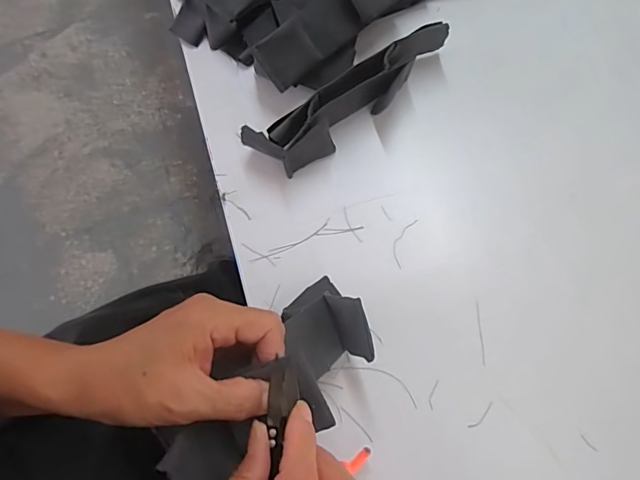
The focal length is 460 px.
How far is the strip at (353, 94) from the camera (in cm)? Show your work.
Edge pixels: (242, 144), (449, 28)
Actual size ≈ 20.9 cm
Apparent size = √((449 − 242)² + (144 − 28)²) = 237 px
Distance from the camera = focal length × actual size ÷ apparent size = 460 × 20.9 ÷ 237 = 40.6 cm
